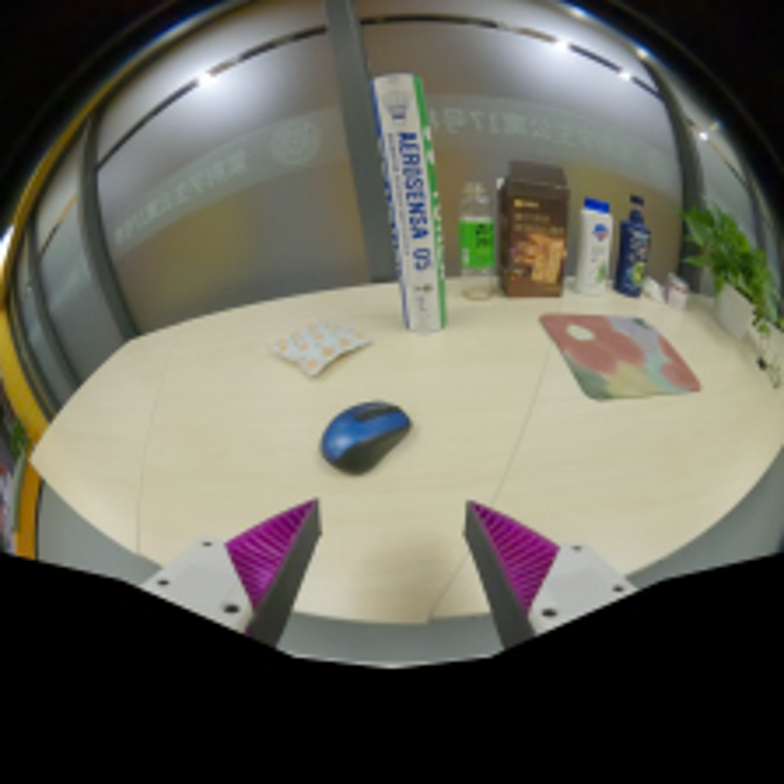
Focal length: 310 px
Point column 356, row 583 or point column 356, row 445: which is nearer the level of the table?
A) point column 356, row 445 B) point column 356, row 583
B)

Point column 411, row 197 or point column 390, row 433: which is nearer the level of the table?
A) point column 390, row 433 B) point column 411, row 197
A)

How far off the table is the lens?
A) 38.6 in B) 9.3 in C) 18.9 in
B)

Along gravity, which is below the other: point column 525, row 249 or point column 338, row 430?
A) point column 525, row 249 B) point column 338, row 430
B)

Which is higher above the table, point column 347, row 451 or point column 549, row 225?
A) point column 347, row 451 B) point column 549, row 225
B)

